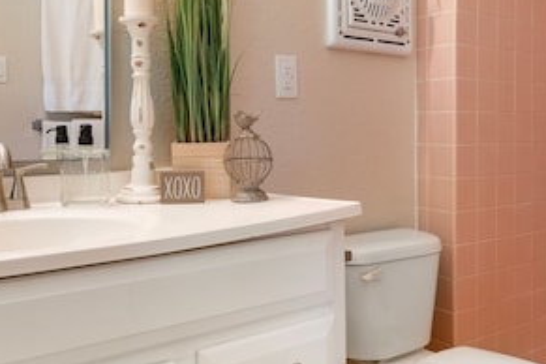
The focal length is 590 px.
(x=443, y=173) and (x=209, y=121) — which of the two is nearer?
(x=209, y=121)

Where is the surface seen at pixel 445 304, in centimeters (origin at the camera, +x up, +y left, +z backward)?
(-37, -53, -190)

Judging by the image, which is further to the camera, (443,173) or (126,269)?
(443,173)

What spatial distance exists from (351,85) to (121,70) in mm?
715

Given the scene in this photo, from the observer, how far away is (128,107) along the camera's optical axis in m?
1.45

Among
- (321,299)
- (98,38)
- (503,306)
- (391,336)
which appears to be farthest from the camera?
(503,306)

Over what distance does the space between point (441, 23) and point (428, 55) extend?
11cm

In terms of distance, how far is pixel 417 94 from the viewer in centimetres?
197

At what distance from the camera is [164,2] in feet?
4.82

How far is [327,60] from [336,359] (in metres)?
0.90

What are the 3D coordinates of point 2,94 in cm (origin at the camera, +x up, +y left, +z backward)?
(20, 61, -126)

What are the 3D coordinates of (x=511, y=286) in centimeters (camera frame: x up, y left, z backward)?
(-34, -80, -208)

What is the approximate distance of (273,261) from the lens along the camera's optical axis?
1034 millimetres

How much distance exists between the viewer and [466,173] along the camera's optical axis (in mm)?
1908

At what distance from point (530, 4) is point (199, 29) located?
1.33 metres

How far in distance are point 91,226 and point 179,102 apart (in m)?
0.44

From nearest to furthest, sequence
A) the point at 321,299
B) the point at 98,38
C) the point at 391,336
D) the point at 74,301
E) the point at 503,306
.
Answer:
1. the point at 74,301
2. the point at 321,299
3. the point at 98,38
4. the point at 391,336
5. the point at 503,306

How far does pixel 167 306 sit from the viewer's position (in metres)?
0.89

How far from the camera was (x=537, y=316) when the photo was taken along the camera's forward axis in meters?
2.20

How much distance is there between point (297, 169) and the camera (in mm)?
1668

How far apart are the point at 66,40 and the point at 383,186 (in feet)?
3.49

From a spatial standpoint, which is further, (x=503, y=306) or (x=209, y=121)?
(x=503, y=306)

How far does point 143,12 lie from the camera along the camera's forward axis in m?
1.31
